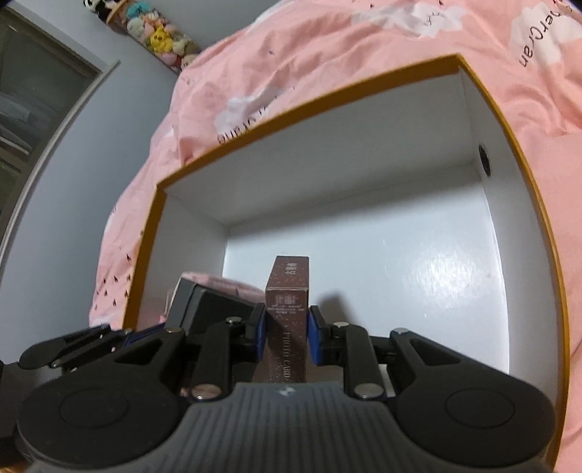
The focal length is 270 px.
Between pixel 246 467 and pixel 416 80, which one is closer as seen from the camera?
pixel 246 467

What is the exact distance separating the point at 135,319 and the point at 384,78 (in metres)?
0.278

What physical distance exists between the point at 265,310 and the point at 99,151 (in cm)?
166.9

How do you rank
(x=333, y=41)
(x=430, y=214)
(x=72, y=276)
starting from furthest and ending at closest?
1. (x=72, y=276)
2. (x=333, y=41)
3. (x=430, y=214)

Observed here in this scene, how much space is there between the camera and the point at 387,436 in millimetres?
39

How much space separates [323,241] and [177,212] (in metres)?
0.162

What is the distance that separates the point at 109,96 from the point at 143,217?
56.49 inches

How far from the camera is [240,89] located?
437mm

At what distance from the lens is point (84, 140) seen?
1186 millimetres

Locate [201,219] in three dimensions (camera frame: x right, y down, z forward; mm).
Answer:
(-106, -21, 317)

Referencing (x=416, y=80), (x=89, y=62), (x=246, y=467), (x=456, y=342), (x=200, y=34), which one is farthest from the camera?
(x=200, y=34)

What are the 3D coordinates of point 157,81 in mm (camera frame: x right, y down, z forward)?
(-976, -1155, 1632)

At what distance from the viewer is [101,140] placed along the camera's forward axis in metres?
1.284

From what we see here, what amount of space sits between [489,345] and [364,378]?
15.6 cm

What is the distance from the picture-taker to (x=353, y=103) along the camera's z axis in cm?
16.5

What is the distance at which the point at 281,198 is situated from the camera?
0.919 ft

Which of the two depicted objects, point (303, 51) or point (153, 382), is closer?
point (153, 382)

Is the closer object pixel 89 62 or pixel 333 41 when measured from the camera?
pixel 333 41

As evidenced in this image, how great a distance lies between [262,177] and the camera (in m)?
0.251

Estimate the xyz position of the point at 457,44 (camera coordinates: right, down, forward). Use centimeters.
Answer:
(23.2, -27.0, 26.3)

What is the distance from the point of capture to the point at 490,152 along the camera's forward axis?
0.135m

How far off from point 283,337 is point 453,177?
194mm

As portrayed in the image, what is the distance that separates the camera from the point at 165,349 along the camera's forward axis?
0.242ft
